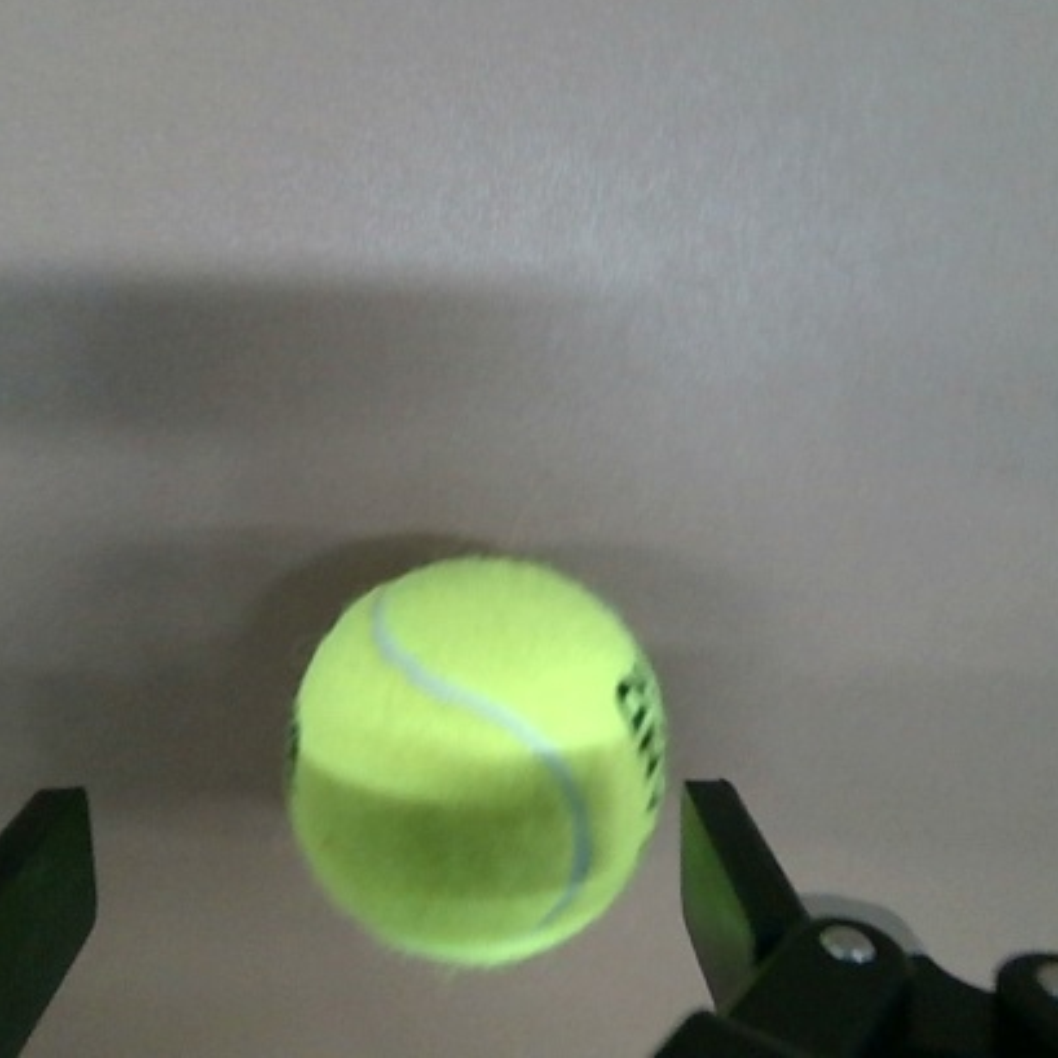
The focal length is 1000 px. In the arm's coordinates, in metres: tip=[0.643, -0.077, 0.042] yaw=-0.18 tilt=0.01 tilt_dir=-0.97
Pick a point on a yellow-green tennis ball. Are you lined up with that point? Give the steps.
Yellow-green tennis ball: pixel (479, 720)
Where the gripper would land: (387, 805)
Error right in the picture: about 0.015 m
Error up in the picture: about 0.019 m
Picture right, in the arm's axes = (cos(yaw), sin(yaw)) = (cos(-0.18), sin(-0.18)) = (0.984, -0.179)
Picture up, in the arm's axes = (-sin(yaw), cos(yaw)) = (0.179, 0.984)
Move = error right * picture right + error up * picture up = 0.015 * (0.984, -0.179) + 0.019 * (0.179, 0.984) = (0.018, 0.016) m
Target = tip + move = (0.643, -0.077) + (0.018, 0.016) = (0.661, -0.061) m
Length of the move = sqrt(0.018^2 + 0.016^2) = 0.024 m
Lined up (within 0.02 m)? 0.024 >= 0.02, so no
